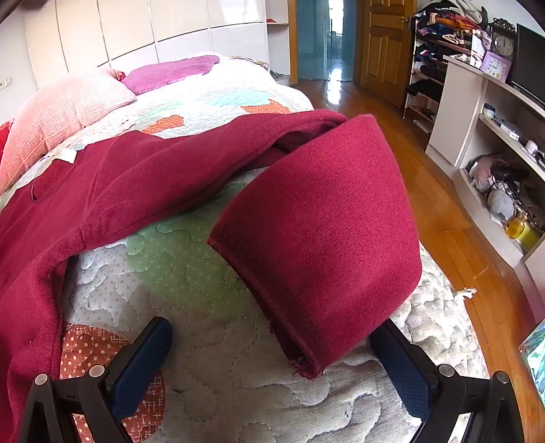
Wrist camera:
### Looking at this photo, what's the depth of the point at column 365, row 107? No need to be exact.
1.86 m from the camera.

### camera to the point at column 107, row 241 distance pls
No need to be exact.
0.12 m, roughly.

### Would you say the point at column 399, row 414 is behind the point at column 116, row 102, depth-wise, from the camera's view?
Nope.

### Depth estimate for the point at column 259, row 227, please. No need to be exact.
Around 0.08 m.

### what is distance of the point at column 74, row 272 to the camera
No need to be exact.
It's about 0.12 m away.

